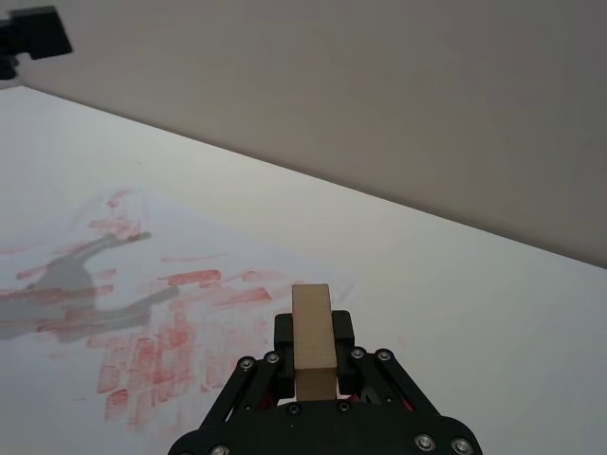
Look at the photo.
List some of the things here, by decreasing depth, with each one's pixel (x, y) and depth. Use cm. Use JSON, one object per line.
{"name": "white paper sheet", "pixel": [124, 318], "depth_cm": 26.2}
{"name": "black plastic part", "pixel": [39, 32], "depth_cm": 16.9}
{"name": "black plastic part", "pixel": [284, 342], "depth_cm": 13.4}

